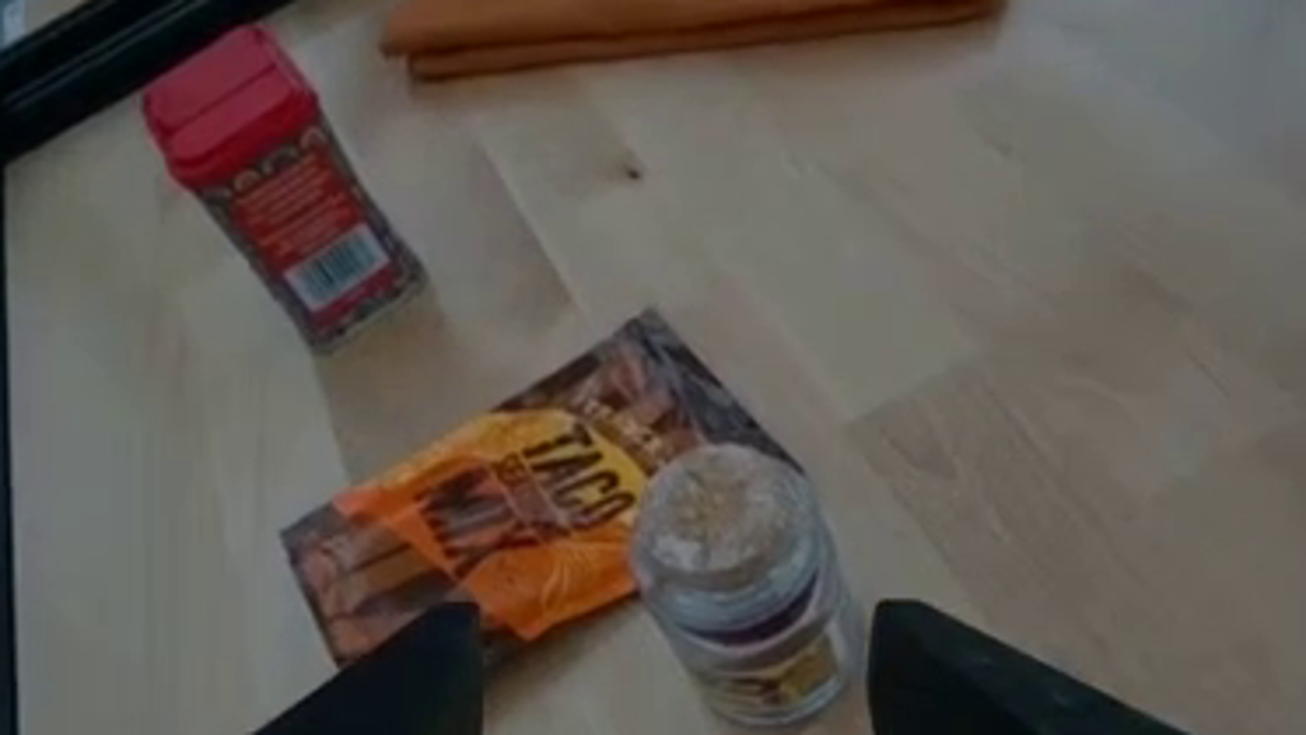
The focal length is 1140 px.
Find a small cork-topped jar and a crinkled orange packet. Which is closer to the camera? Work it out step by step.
Small cork-topped jar: at (733, 551), depth ≈ 21.5 cm
Crinkled orange packet: at (491, 526), depth ≈ 29.4 cm
Compare the depths: 21.5 < 29.4
Answer: small cork-topped jar
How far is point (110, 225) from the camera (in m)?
0.482
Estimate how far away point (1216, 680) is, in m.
0.227
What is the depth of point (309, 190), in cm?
34.1
